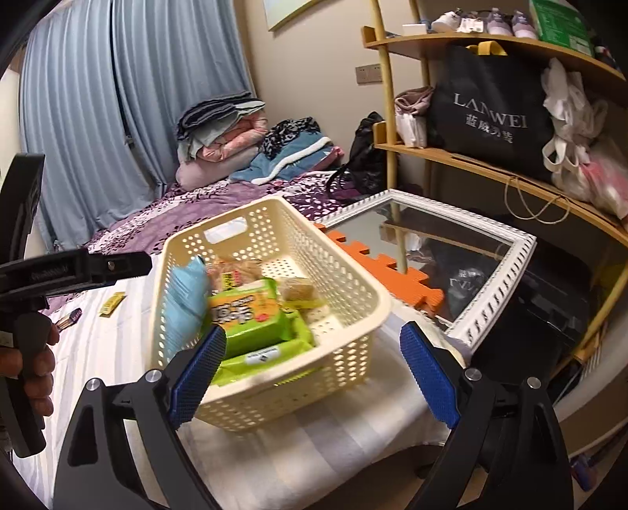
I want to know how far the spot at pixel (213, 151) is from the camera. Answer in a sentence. The z-distance from the camera to the spot at pixel (213, 151) is 1233 millimetres.
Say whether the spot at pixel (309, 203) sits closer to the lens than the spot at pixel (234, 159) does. yes
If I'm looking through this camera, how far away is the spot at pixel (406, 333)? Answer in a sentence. The distance from the camera to the spot at pixel (406, 333) is 105 millimetres.
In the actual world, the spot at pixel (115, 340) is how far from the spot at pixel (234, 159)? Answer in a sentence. Between the spot at pixel (115, 340) and the spot at pixel (234, 159), the distance is 1274 millimetres.
